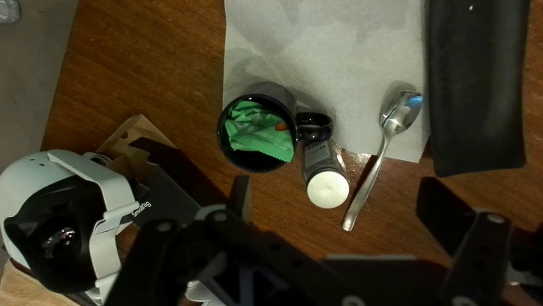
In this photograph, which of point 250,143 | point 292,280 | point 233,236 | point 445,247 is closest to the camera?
point 292,280

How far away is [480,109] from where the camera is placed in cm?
35.4

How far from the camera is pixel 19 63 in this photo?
111.0cm

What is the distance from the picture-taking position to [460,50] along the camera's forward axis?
13.26 inches

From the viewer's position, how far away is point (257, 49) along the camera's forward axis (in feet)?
1.205

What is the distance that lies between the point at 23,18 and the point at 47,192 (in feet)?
3.443

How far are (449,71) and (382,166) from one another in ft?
0.445

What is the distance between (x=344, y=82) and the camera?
37.0cm

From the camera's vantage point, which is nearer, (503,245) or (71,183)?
(503,245)

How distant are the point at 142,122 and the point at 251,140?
18.2cm

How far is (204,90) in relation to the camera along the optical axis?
0.392m

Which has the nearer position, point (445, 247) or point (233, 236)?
point (233, 236)

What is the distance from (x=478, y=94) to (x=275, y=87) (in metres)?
0.229

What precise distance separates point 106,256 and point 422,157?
440mm

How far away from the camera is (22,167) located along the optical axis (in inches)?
14.24

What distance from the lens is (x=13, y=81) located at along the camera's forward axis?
1.137 metres

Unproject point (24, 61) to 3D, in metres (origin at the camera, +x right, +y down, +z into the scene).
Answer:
(-0.885, -0.329, 1.104)

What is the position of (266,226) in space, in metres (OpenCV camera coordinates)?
(-0.011, 0.106, 0.456)

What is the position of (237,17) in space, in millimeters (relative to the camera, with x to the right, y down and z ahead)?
(-42, -156, 357)

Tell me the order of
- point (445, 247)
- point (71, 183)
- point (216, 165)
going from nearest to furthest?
point (445, 247), point (71, 183), point (216, 165)

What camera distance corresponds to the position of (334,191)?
0.312 meters

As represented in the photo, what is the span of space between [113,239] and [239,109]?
0.857ft

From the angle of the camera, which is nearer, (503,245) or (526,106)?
(503,245)
